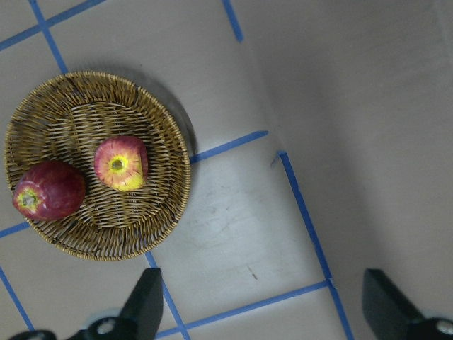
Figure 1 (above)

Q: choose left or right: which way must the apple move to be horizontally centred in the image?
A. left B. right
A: B
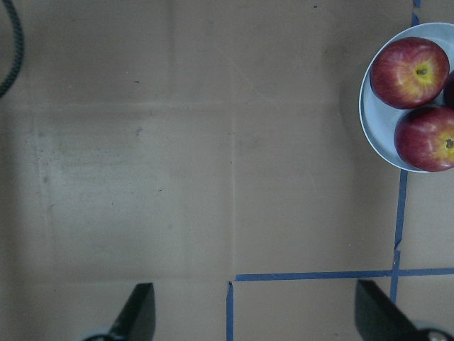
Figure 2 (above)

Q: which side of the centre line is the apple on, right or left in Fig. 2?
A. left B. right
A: B
